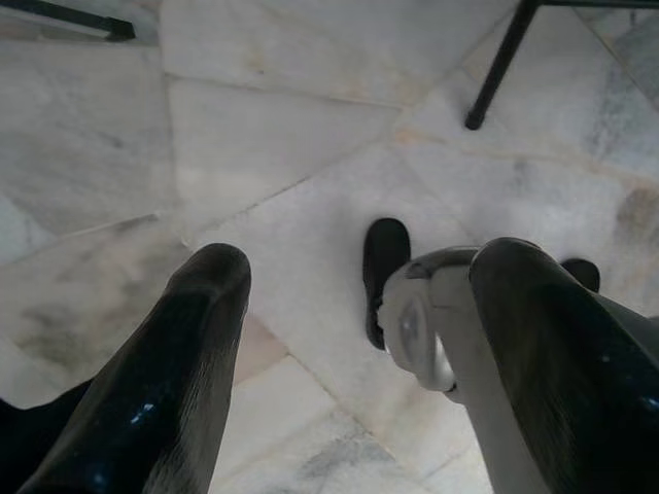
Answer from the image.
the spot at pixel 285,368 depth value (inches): 24.4
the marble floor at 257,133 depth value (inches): 23.4
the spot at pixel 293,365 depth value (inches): 24.4
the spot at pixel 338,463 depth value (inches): 25.0
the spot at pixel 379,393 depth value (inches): 24.5
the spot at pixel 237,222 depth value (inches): 23.8
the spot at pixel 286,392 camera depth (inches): 24.5
